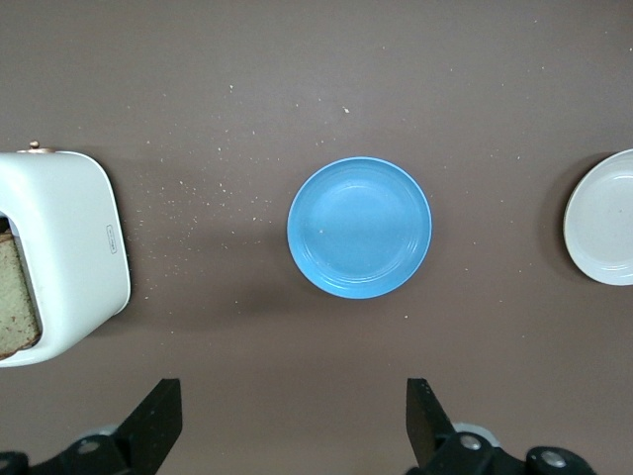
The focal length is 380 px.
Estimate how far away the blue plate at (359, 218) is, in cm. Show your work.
Real span: about 19.7 cm
Edge pixels: (308, 279), (410, 177)
Apparent span = sqrt((410 - 308)^2 + (279 - 177)^2) = 144 px
Distance from the camera = focal length * real span / apparent span = 380 * 19.7 / 144 = 52.0 cm
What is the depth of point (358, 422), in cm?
61.8
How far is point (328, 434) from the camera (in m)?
0.62
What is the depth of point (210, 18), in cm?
48.3
